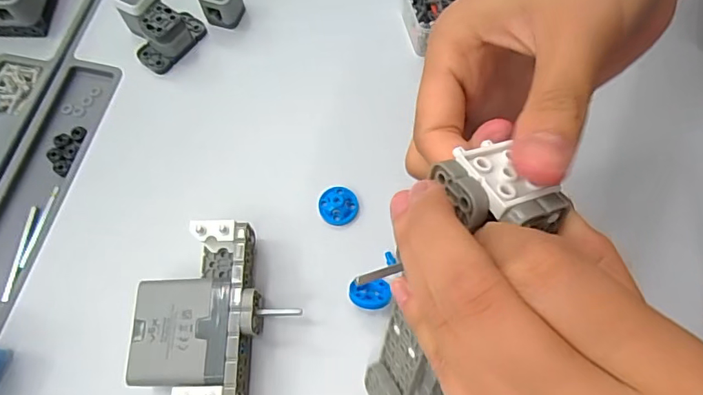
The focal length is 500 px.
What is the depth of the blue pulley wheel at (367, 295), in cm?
28.6
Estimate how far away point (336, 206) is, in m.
0.31
